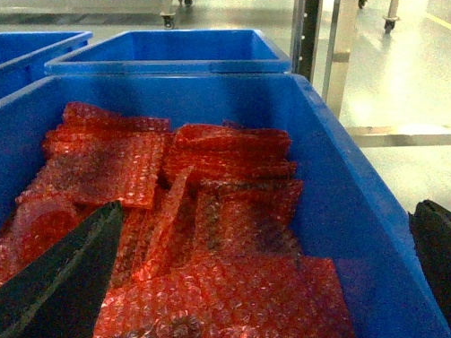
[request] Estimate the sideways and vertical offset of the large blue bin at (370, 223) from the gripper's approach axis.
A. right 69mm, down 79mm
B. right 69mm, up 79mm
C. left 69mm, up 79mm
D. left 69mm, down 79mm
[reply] A. right 69mm, down 79mm
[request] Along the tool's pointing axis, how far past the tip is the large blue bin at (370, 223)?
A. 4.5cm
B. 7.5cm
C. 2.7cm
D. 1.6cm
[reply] B. 7.5cm
